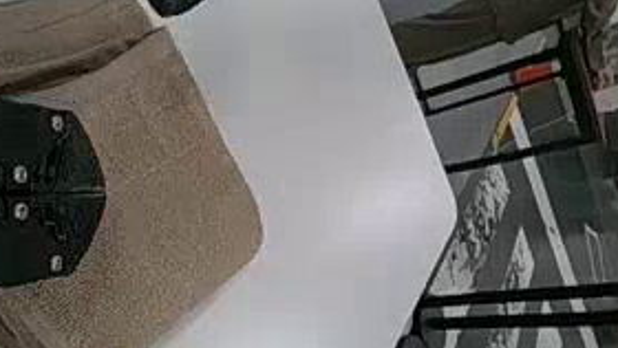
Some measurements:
shallower of the spot at pixel (47, 31) and the spot at pixel (193, 89): The spot at pixel (47, 31)
depth at the spot at pixel (561, 340): 4.656 meters
the spot at pixel (457, 36) distance to camera: 2.003 meters
straight-line distance the spot at pixel (457, 36) to the spot at pixel (561, 340): 3.831 meters
